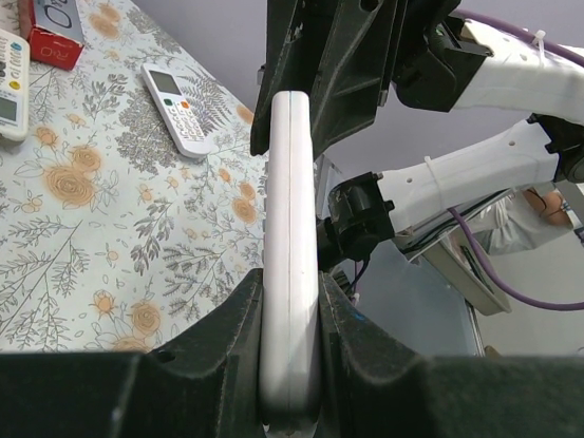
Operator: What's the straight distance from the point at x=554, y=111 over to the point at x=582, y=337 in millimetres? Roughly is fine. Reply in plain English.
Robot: In the real scene, the point at x=554, y=111 and the point at x=582, y=337 are separated by 2035 millimetres, point to point.
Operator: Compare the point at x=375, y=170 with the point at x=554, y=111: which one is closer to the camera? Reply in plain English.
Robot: Comparing how far the point at x=375, y=170 and the point at x=554, y=111 are from the camera, the nearer is the point at x=554, y=111.
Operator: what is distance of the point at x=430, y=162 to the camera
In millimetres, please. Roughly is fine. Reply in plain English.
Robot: The depth at the point at x=430, y=162 is 495 millimetres.
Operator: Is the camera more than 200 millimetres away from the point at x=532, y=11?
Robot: Yes
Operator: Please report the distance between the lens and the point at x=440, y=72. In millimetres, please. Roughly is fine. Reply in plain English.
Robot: Along the camera's viewing axis, the point at x=440, y=72 is 306 millimetres out.
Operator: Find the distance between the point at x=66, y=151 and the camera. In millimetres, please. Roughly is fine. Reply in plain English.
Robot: The depth at the point at x=66, y=151 is 398 millimetres.
